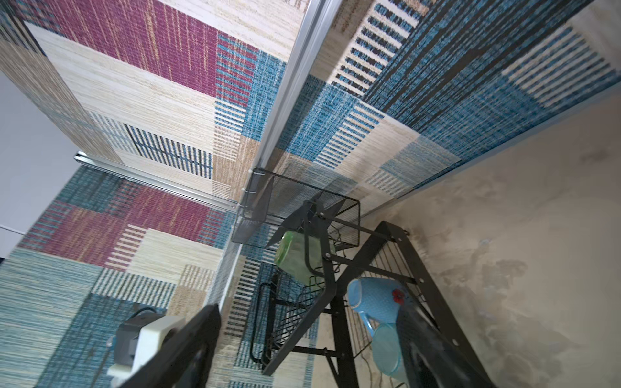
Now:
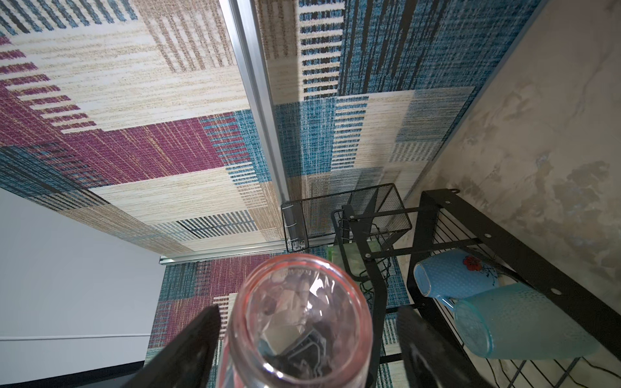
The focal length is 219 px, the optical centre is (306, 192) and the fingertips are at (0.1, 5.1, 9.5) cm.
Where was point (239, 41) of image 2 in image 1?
out of view
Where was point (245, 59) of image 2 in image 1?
[315, 14]
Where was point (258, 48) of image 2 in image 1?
[334, 13]
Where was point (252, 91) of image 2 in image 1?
[301, 48]
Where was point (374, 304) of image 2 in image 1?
[318, 298]
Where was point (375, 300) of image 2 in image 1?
[322, 296]
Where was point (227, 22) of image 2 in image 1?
out of view
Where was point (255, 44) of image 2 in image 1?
[333, 8]
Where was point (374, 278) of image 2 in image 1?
[328, 277]
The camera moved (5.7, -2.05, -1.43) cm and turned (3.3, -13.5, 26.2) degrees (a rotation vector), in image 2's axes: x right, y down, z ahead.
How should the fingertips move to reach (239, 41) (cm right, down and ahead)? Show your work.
In image 1: out of view, so can't triangulate
Depth ≈ 23.1 cm
Right of the camera ≈ -7.1 cm
Down from the camera ≈ -14.9 cm
From the fingertips = (right, down, depth) − fingertips = (-7.1, -14.9, 23.1) − (0.1, 5.1, 9.5) = (-7.2, -20.0, 13.6) cm
Between the fingers? no
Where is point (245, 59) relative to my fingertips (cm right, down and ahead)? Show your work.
In image 1: (315, 14)
Lens distortion: small, but non-square pixels can throw off triangulation
Depth ≈ 24.9 cm
Right of the camera ≈ -7.0 cm
Down from the camera ≈ -14.1 cm
From the fingertips = (right, down, depth) − fingertips = (-7.0, -14.1, 24.9) − (0.1, 5.1, 9.5) = (-7.1, -19.2, 15.4) cm
Between the fingers? no
